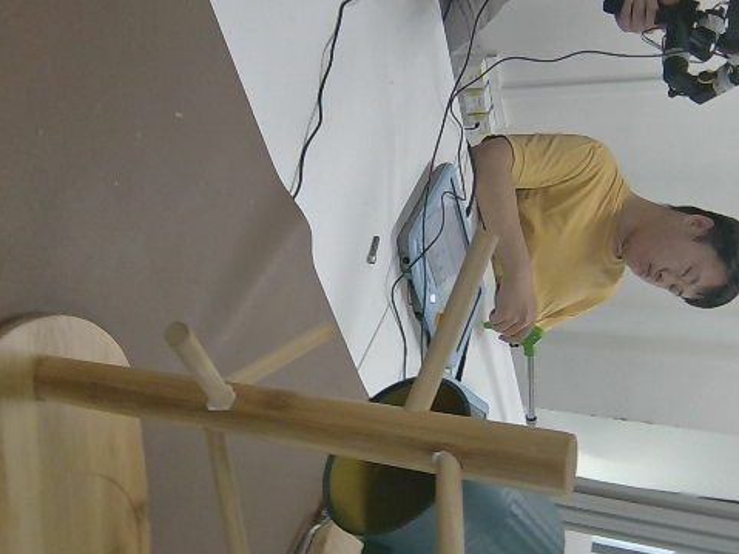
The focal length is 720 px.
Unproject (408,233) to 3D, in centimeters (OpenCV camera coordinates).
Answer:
(5.8, -6.5, 108.8)

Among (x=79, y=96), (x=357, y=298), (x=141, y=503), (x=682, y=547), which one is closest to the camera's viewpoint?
(x=79, y=96)

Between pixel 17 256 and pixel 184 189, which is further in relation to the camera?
pixel 184 189

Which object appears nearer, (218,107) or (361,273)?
(218,107)

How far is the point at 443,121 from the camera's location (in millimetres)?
1243

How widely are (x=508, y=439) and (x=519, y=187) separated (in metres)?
1.315

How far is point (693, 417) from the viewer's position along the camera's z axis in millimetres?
2559

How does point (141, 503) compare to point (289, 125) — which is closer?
point (141, 503)

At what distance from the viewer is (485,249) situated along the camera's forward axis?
30.1 centimetres

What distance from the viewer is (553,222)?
153.0 cm

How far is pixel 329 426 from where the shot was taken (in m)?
0.300

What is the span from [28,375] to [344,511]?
0.186m

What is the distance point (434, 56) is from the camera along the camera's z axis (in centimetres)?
119.4

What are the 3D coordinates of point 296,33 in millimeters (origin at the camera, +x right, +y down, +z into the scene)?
(-82, -277, 813)

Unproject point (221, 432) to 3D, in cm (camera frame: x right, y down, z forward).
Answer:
(-6.9, 7.3, 33.2)

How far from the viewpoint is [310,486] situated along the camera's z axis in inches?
26.85

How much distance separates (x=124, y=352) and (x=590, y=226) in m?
1.249

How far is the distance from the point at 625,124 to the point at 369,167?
186.0 cm

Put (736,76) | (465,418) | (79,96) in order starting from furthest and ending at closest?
(736,76) > (79,96) > (465,418)

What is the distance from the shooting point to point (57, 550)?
0.405m

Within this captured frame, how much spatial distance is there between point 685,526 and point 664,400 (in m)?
2.102

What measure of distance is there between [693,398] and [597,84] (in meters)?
1.168

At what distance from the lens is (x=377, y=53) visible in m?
1.001
